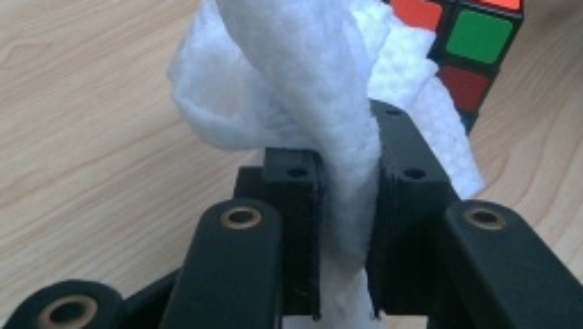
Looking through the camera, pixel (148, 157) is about 16.7 centimetres away.
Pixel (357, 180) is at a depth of 8.7 centimetres.
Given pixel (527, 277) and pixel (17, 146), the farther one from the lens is pixel (17, 146).
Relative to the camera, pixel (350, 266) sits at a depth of 9.5 centimetres.
